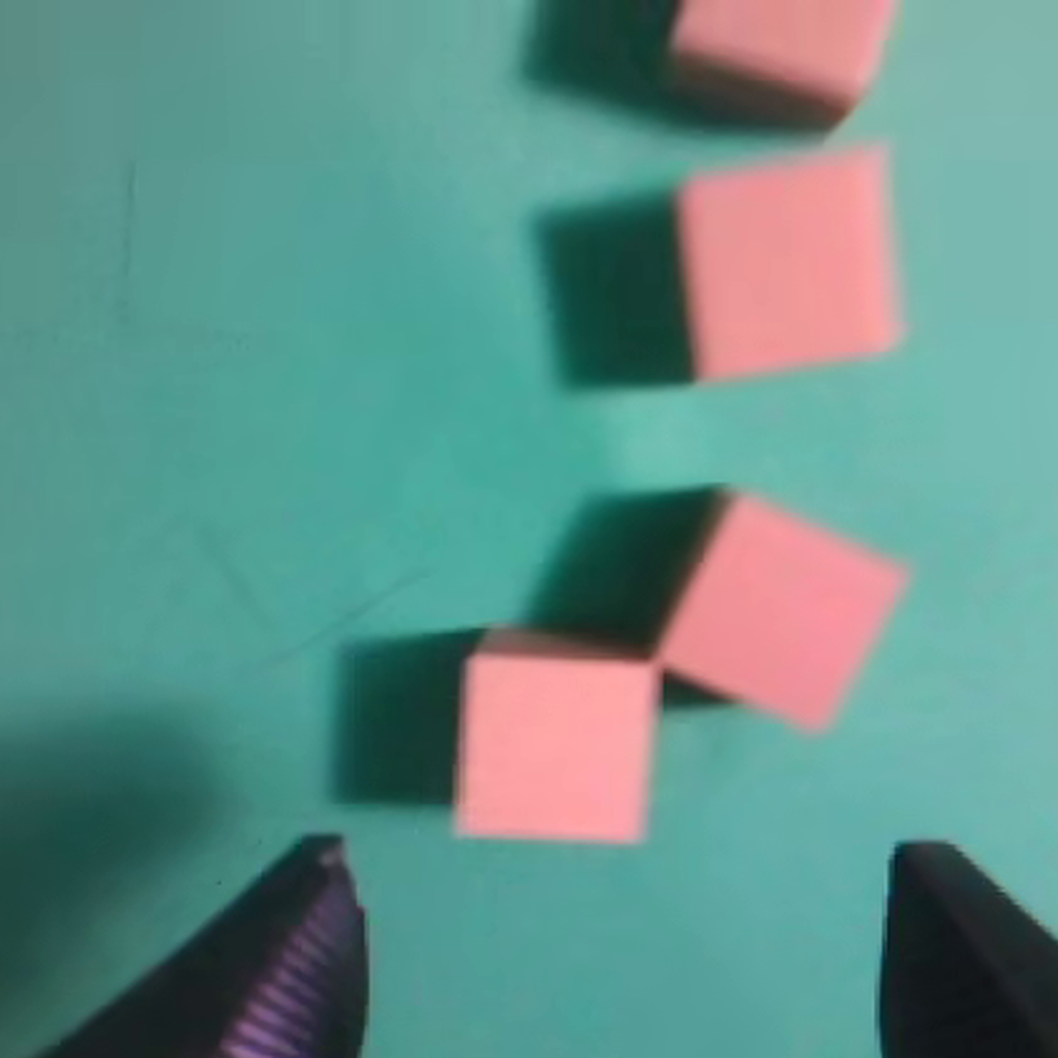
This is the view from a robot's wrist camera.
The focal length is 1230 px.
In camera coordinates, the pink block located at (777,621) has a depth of 8 inches.
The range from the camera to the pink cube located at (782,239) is 8 inches.
